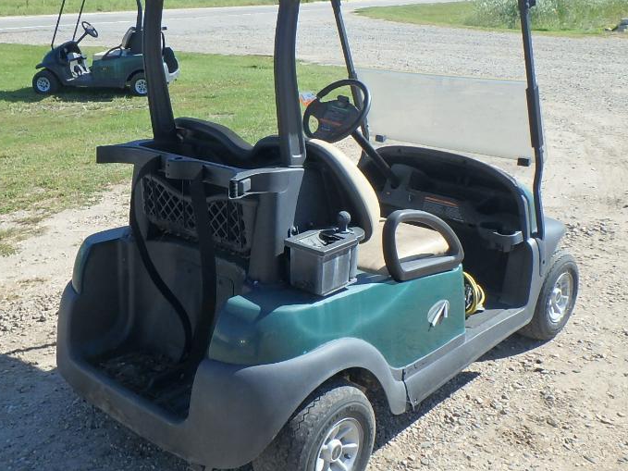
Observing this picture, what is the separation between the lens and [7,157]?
7372mm

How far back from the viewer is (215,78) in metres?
12.5

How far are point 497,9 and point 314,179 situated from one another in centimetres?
2489

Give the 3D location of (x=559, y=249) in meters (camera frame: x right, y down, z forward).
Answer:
(1.29, 0.07, 4.09)

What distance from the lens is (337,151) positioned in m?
2.75

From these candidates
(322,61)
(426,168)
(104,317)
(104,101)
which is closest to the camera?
(104,317)

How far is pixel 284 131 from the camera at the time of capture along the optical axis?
2.47m

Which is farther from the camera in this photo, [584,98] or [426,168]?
[584,98]

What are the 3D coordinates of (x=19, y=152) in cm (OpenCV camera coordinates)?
(-307, -87, 763)

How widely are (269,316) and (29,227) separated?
11.7 feet

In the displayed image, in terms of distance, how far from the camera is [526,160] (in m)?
3.67

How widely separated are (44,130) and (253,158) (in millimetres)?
6823

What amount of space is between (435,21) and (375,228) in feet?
82.8

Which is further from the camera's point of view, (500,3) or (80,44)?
(500,3)

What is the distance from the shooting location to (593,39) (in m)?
20.4

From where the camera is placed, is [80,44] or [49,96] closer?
[49,96]

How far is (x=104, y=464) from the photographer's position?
292cm

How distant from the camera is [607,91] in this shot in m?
12.1

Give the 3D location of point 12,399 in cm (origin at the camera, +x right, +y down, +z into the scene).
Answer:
(-135, 74, 332)

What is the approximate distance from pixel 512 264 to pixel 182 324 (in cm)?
163

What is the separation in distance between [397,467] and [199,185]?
53.8 inches

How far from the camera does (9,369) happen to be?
356 cm

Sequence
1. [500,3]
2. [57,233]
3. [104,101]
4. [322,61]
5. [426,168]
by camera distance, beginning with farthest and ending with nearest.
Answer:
1. [500,3]
2. [322,61]
3. [104,101]
4. [57,233]
5. [426,168]
